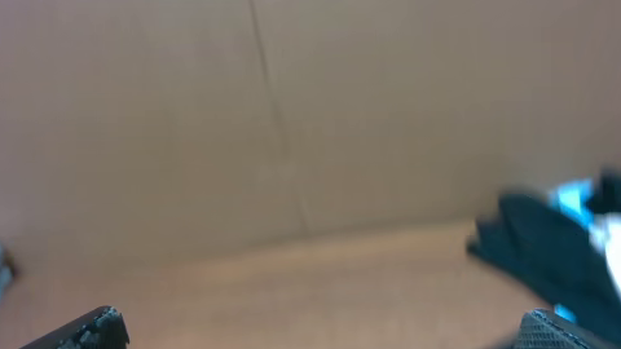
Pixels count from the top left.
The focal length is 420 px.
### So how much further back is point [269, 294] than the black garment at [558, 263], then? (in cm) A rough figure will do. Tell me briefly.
From the camera, point [269, 294] is more distant than the black garment at [558, 263] by 10 centimetres.

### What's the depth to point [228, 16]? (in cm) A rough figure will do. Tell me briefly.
From where the picture was taken, point [228, 16] is about 56 centimetres away.

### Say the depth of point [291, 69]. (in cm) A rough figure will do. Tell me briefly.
Along the camera's viewing axis, point [291, 69] is 58 centimetres out.

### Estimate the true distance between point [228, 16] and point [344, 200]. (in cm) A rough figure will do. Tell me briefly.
From point [228, 16] to point [344, 200] it is 31 centimetres.

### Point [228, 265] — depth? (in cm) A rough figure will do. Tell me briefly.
Point [228, 265] has a depth from the camera of 65 centimetres.

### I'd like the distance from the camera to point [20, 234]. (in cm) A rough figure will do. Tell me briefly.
Along the camera's viewing axis, point [20, 234] is 72 centimetres out.

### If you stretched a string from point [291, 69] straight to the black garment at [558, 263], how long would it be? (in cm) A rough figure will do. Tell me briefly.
The distance of point [291, 69] from the black garment at [558, 263] is about 41 centimetres.

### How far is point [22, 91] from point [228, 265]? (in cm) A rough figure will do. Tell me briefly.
A string stretched from point [22, 91] to point [228, 265] would measure 40 centimetres.

